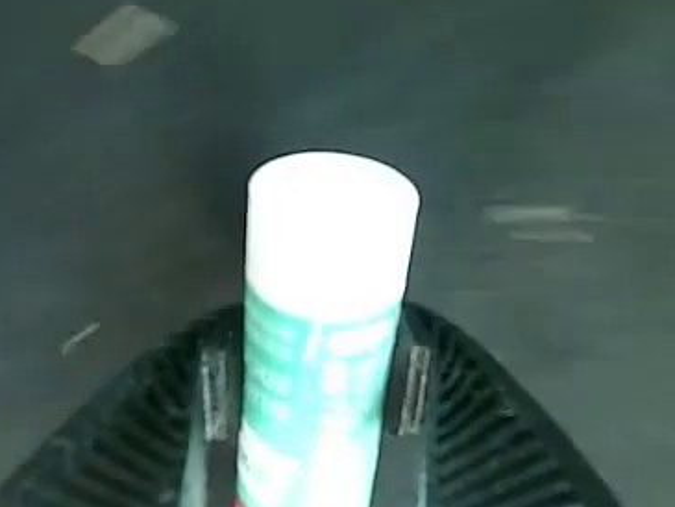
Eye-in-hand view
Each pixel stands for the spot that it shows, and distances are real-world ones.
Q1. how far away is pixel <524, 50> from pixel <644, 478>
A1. 9.6 cm

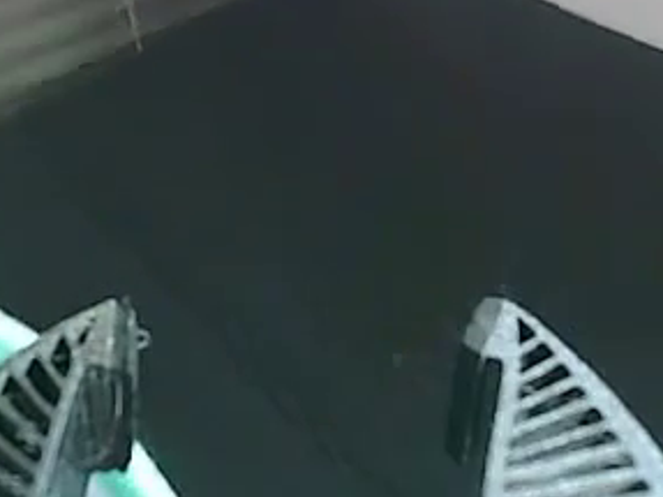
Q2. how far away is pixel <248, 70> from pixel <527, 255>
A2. 25.2 cm

